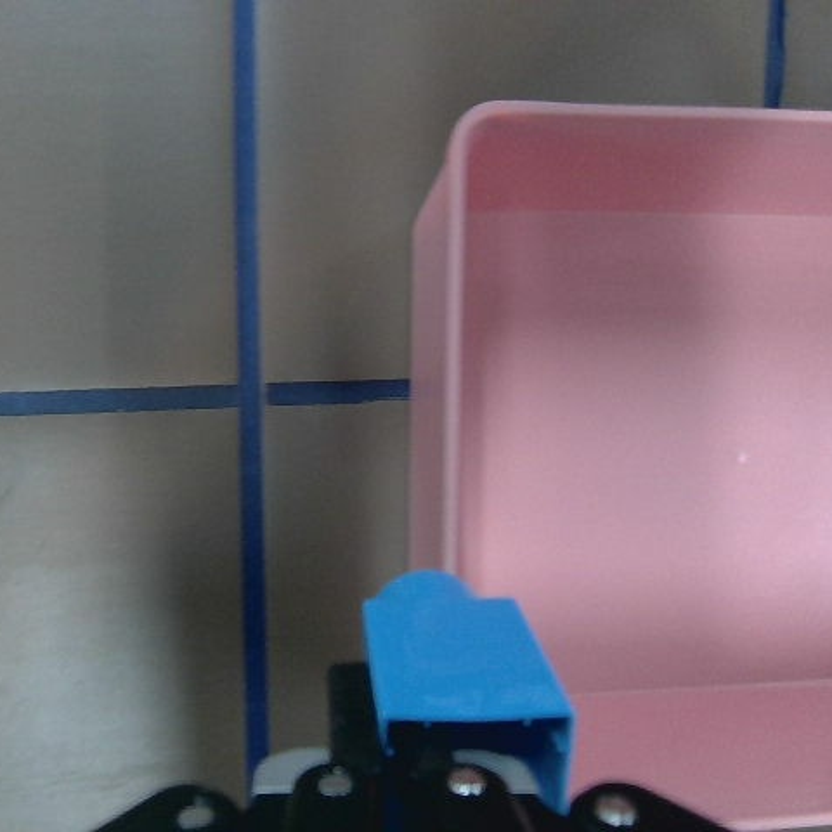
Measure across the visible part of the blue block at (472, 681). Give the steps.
True size ~ 3.6 cm
Edge pixels: (367, 646), (572, 715)
Size in the image = sqrt((572 - 367)**2 + (715 - 646)**2) = 216 px
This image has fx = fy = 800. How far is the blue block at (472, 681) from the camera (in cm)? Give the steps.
Distance from the camera = focal length * true size / size in the image = 800 * 3.6 / 216 = 13.3 cm
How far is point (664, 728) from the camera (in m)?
0.339
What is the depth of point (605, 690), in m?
0.376
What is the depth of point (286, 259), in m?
0.359
